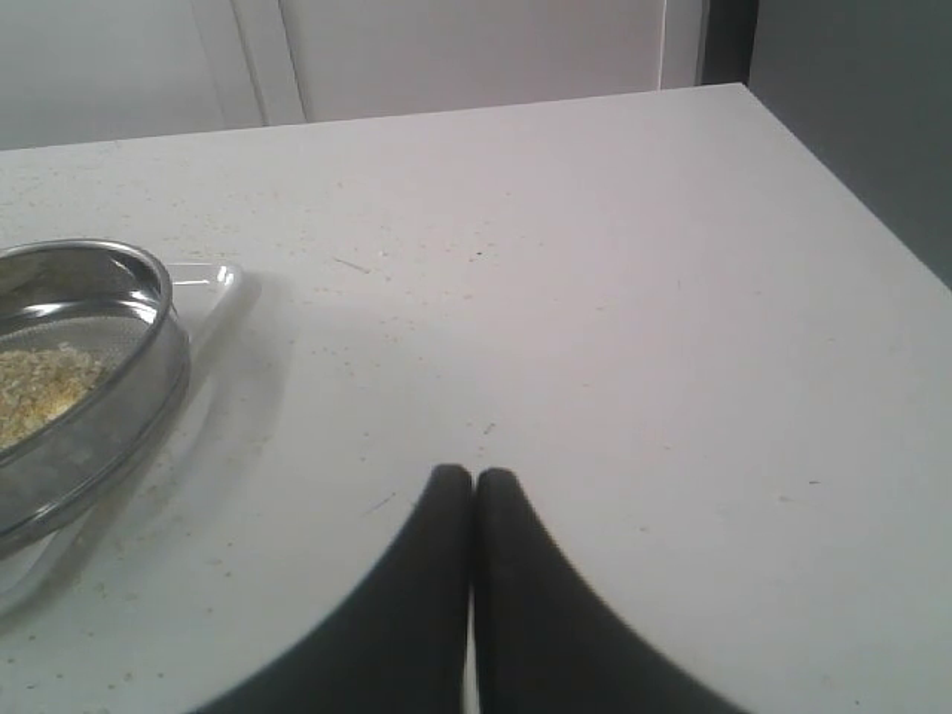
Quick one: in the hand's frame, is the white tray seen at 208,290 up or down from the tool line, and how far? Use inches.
Down: 2.7 in
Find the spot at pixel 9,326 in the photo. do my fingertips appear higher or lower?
Lower
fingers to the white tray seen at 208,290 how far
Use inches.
About 15.3 in
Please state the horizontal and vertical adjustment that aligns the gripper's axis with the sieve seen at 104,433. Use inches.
Left: 6.0 in / down: 3.1 in
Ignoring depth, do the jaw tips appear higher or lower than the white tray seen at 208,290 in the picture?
Lower
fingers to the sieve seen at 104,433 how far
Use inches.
About 9.6 in
